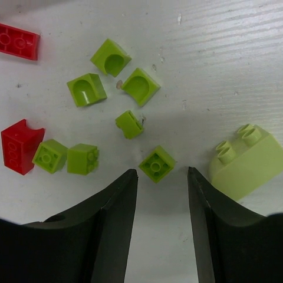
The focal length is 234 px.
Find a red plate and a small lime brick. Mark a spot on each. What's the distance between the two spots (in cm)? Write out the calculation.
Red plate: pixel (10, 38), depth ≈ 13.5 cm
Small lime brick: pixel (157, 164), depth ≈ 14.7 cm
Difference in the image plane ≈ 11.3 cm
Depth difference = 14.7 - 13.5 = 1.2 cm
Straight-line distance = sqrt(difference in the image plane^2 + depth difference^2) = sqrt(11.3^2 + 1.2^2) = 11.4 cm
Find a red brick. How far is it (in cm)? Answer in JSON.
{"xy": [20, 146], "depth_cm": 14.6}
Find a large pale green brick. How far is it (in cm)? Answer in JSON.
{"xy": [249, 159], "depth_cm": 11.6}
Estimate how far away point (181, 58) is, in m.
0.138
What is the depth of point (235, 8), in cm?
12.9
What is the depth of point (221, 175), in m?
0.119
